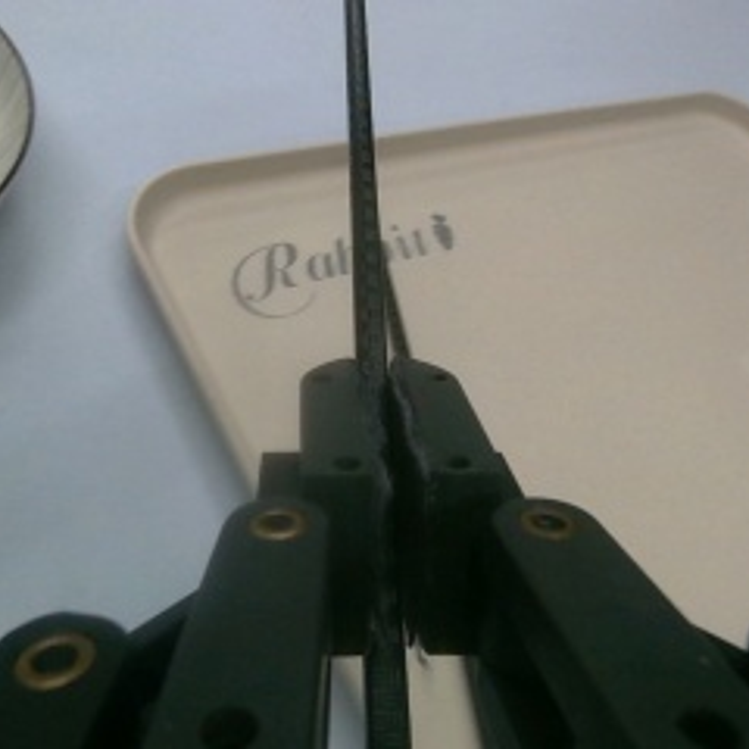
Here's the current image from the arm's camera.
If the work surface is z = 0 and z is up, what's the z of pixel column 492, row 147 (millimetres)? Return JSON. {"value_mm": 0}
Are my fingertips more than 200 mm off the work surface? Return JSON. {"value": false}
